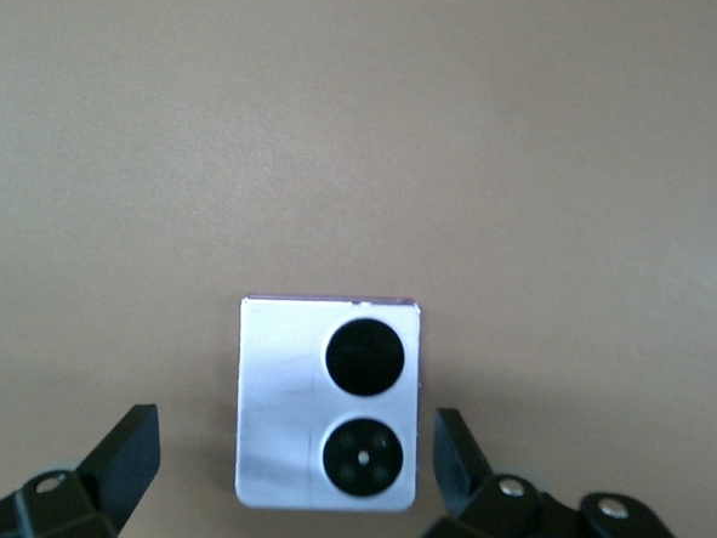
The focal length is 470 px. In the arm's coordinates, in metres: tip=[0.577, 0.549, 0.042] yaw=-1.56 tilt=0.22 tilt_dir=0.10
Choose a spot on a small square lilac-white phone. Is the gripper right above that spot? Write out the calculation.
Small square lilac-white phone: pixel (329, 406)
Spot straight below the gripper: (305, 403)
Error right in the picture ≈ 0.010 m
Error up in the picture ≈ -0.001 m
Picture right, in the arm's axes = (cos(yaw), sin(yaw)) = (cos(-1.56), sin(-1.56)) = (0.011, -1.000)
Picture up, in the arm's axes = (-sin(yaw), cos(yaw)) = (1.000, 0.011)
Move = error right * picture right + error up * picture up = 0.010 * (0.011, -1.000) + (-0.001) * (1.000, 0.011) = (-0.001, -0.010) m
New position = tip + move = (0.577, 0.549) + (-0.001, -0.010) = (0.576, 0.539) m
Length of the move = sqrt((-0.001)^2 + (-0.010)^2) = 0.010 m
Lined up (within 0.02 m)? 0.010 < 0.02, so yes
